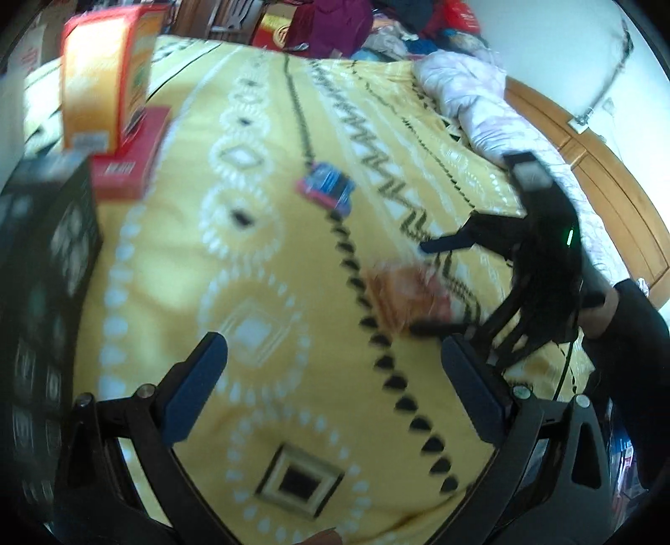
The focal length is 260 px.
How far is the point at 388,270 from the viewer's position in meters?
0.23

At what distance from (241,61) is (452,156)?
0.59 meters

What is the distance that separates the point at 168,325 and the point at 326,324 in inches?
3.98

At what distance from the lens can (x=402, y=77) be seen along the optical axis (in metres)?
0.91

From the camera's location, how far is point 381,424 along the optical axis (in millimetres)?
135

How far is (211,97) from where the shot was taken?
294mm

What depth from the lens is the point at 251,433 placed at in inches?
4.15

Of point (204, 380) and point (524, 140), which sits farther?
point (524, 140)

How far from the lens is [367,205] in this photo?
0.914 ft

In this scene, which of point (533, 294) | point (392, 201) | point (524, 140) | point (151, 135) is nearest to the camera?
point (533, 294)

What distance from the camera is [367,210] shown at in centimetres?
27.3

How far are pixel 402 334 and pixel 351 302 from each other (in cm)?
4.8

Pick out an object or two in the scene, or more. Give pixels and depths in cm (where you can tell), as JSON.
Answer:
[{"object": "pale quilt", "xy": [473, 92], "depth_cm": 64.1}, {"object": "wooden headboard", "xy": [586, 167]}]

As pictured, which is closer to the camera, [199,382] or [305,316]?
[199,382]

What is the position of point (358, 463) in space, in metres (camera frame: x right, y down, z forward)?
(0.016, 0.111, 0.113)

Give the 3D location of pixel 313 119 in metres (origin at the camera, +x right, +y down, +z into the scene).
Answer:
(-0.029, -0.244, 0.376)

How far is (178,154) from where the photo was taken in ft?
0.66

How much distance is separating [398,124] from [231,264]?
0.58 m
